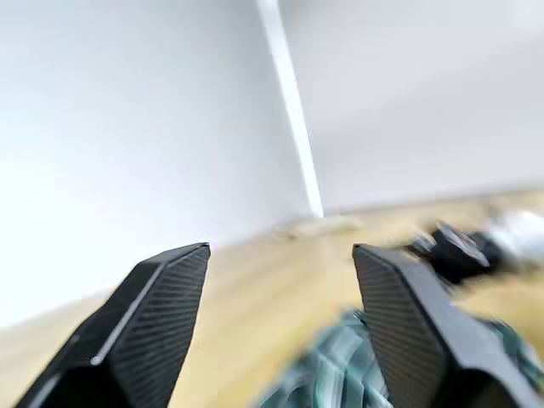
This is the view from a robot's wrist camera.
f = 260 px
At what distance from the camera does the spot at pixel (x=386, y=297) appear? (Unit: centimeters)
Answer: Around 7.4 cm
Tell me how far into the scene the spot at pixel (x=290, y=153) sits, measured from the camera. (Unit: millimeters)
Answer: Around 1013 mm
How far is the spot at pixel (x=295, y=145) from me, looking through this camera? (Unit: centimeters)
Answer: Around 102.8 cm
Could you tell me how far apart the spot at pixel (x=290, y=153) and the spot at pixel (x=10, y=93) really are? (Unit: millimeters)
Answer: Around 776 mm
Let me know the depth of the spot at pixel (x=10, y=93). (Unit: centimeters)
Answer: Around 47.1 cm
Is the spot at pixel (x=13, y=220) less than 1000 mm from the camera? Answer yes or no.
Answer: Yes
